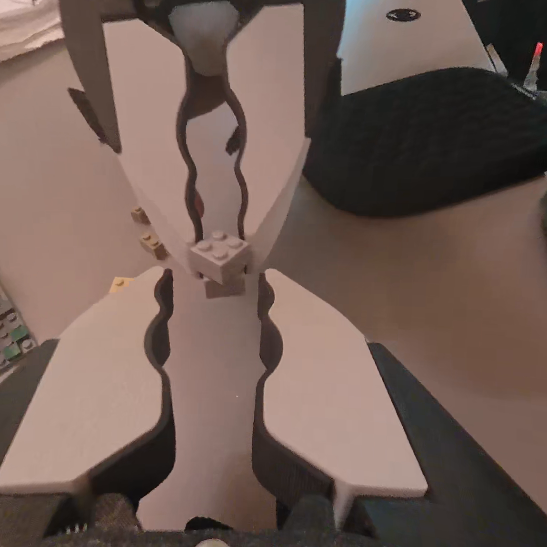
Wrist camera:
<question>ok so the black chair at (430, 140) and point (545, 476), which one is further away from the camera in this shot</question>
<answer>The black chair at (430, 140)</answer>
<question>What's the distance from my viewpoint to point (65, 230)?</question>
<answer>0.259 m</answer>
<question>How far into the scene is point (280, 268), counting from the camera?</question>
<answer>0.240 m</answer>
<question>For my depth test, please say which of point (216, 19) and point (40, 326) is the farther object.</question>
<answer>Point (40, 326)</answer>
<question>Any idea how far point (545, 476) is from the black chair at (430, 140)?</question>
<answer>0.209 m</answer>
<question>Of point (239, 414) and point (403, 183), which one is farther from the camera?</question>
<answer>Point (403, 183)</answer>
